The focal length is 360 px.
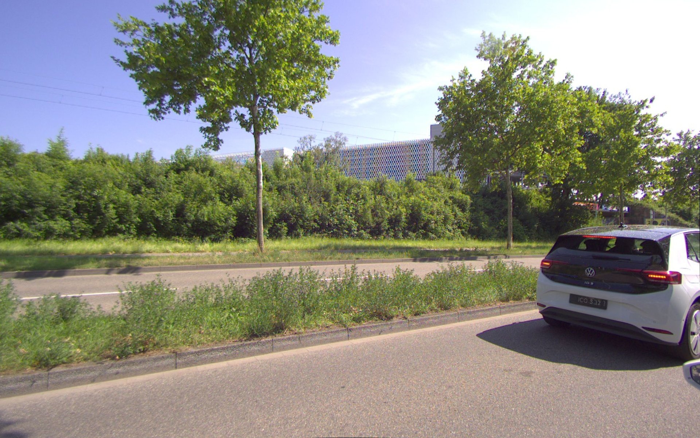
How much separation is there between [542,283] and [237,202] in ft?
71.8

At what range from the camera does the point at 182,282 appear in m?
8.56

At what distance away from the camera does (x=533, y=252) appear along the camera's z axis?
4945mm

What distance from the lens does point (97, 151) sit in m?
26.6

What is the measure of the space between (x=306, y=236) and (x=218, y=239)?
234 inches

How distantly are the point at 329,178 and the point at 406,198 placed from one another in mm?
6997

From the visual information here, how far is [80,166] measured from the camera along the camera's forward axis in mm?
21802

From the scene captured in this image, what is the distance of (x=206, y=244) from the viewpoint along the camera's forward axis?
1829 cm

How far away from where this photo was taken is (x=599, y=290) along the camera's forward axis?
413 centimetres

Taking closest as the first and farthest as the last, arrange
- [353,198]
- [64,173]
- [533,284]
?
[533,284] → [64,173] → [353,198]

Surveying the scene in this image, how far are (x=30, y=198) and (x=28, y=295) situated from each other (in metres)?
16.7

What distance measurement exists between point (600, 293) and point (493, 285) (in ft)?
9.60

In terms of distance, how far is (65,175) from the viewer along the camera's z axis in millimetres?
22383

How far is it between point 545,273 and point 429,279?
87.0 inches

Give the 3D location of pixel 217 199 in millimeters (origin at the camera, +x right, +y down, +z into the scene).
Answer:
(-9979, -1596, 26389)

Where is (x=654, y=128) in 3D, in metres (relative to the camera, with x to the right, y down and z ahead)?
(22.13, -6.58, 26.36)

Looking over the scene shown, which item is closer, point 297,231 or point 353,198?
point 297,231

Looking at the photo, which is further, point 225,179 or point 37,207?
point 225,179

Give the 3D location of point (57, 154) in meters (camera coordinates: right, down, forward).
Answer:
(-20.09, -4.40, 24.44)

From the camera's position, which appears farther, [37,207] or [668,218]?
[668,218]

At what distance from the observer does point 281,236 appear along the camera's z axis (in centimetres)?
2513

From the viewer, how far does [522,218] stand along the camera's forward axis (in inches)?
1625

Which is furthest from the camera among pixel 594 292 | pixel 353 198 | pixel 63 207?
pixel 353 198
